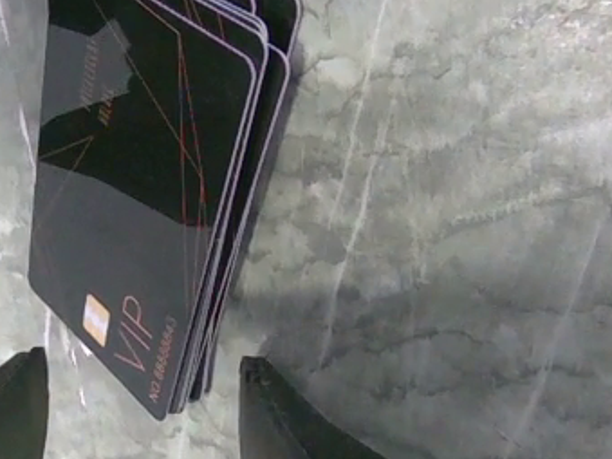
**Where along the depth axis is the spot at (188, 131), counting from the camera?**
13.5 cm

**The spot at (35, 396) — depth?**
12.4 cm

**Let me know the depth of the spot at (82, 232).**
16.8 cm

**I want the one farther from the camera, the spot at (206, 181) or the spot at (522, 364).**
the spot at (206, 181)

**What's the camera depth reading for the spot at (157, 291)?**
15.4 cm

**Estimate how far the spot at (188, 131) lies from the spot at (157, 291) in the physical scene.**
3.6 cm

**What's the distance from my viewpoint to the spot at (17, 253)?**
20.3 cm

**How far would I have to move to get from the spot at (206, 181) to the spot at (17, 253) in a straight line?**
9.1 cm

